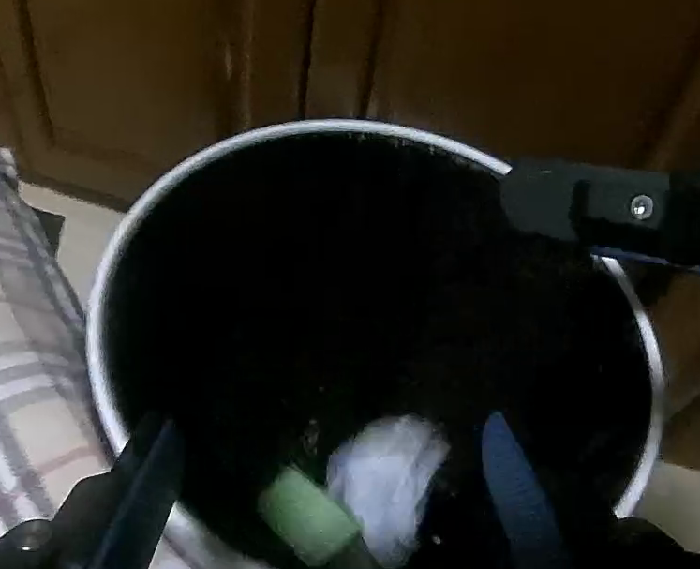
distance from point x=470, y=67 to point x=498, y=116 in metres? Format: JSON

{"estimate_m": 0.052}

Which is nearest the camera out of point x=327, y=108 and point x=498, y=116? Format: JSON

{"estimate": "point x=498, y=116"}

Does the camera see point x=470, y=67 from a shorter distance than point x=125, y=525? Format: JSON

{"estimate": false}

